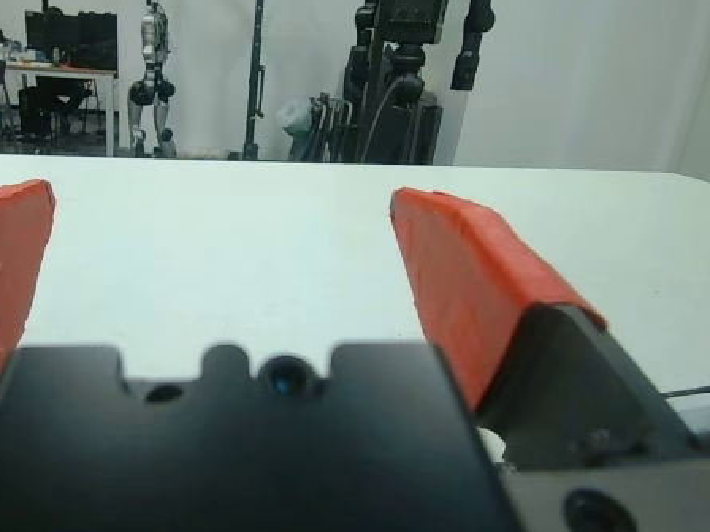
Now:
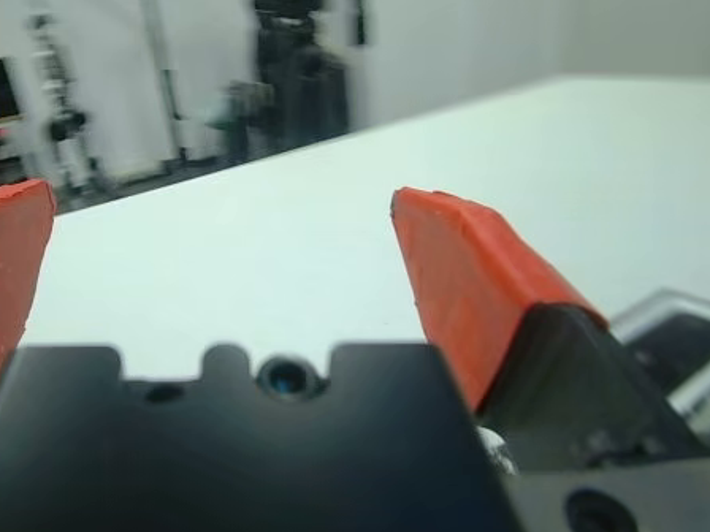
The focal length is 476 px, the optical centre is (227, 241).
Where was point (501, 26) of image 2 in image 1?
[614, 107]
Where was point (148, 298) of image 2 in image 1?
[169, 248]
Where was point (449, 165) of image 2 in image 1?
[509, 215]
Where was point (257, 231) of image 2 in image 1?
[294, 221]
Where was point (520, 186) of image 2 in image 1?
[576, 251]
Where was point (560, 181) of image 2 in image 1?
[620, 258]
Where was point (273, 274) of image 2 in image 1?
[295, 260]
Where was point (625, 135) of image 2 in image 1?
[705, 235]
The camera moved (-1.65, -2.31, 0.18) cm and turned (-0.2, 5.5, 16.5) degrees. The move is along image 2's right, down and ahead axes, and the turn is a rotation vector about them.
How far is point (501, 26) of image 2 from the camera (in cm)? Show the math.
Same point in image 1: (614, 107)
Lens distortion: small
With the camera's turn undone = (614, 107) rotated by (0.2, -5.5, -16.5) degrees = (495, 22)
Shift in x = 495 − 501 = -6 px, too small to triangulate
Depth ≈ 237.0 cm
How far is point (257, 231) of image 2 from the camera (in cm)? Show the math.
Same point in image 1: (294, 221)
Lens distortion: small
With the camera's turn undone = (294, 221) rotated by (0.2, -5.5, -16.5) degrees = (240, 208)
Shift in y = 208 − 231 = -23 px
Pixels from centre = 208 − 241 = -33 px
Depth = (focal length × move down − pixels from centre × move ahead) / shift = (476 × (-2.31) − (-33) × 0.18) / (-23) = (-1099.56 − (-5.94)) / (-23) = -1093.62 / (-23) = 47.5 cm
